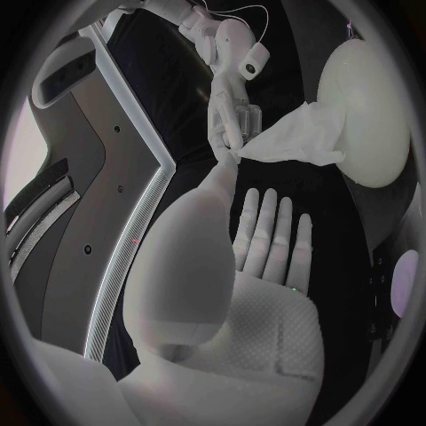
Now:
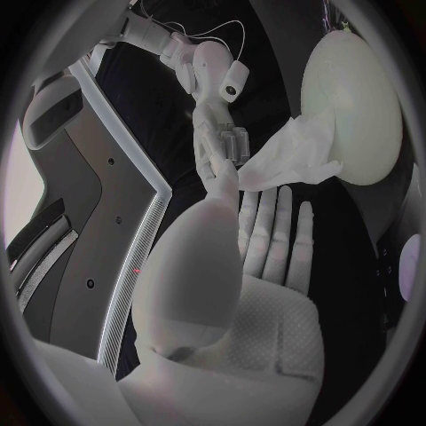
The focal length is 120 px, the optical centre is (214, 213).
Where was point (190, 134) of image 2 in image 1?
[201, 109]
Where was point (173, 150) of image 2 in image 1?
[181, 125]
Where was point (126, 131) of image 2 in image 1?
[134, 101]
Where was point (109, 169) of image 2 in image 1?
[114, 137]
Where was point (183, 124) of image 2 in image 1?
[193, 101]
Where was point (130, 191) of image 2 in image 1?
[134, 161]
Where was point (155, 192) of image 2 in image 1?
[159, 165]
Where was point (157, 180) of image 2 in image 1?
[162, 154]
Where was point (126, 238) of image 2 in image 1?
[126, 207]
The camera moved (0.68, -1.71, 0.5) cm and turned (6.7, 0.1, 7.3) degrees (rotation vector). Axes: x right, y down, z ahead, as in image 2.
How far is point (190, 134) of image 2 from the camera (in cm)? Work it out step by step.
In image 1: (201, 109)
Lens distortion: too large to triangulate
Estimated depth ≈ 116.6 cm
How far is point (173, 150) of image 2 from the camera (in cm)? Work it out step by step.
In image 1: (181, 125)
Lens distortion: too large to triangulate
Estimated depth ≈ 133.5 cm
